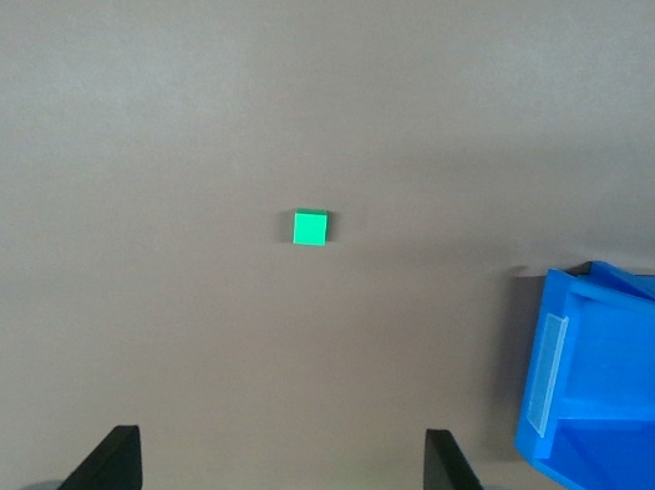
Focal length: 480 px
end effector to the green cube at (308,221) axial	15.3 in
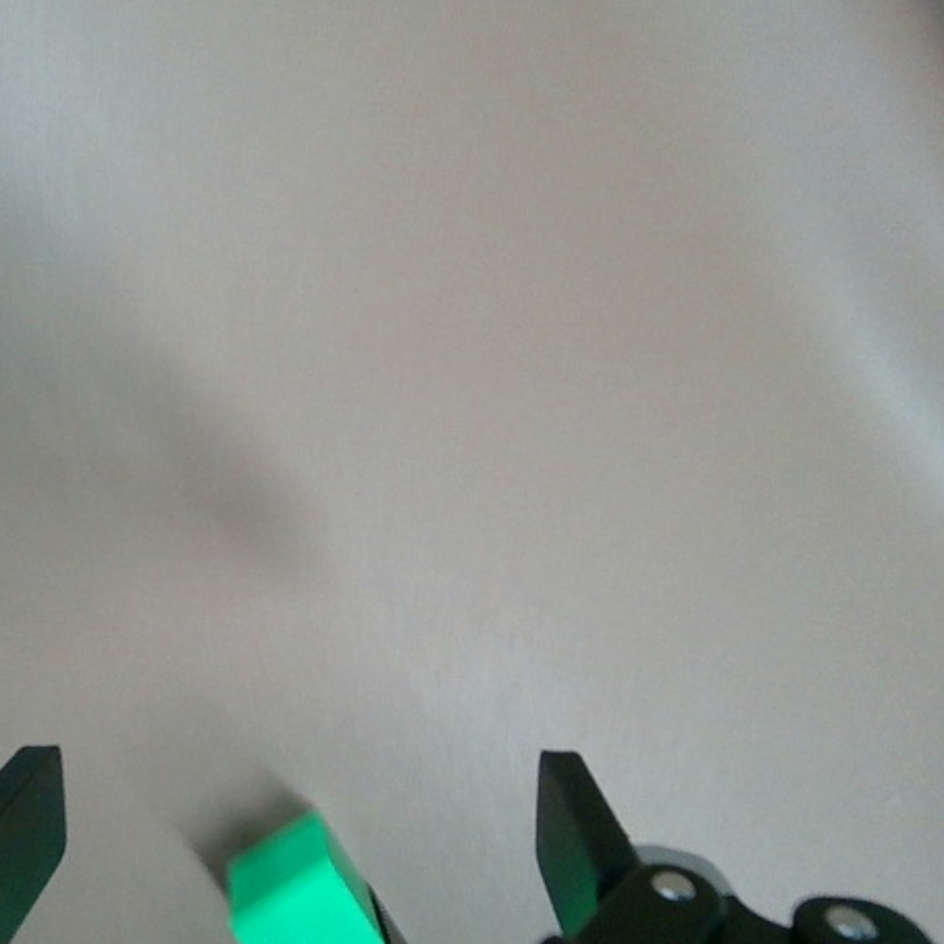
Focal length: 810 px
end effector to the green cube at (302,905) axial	3.0 in
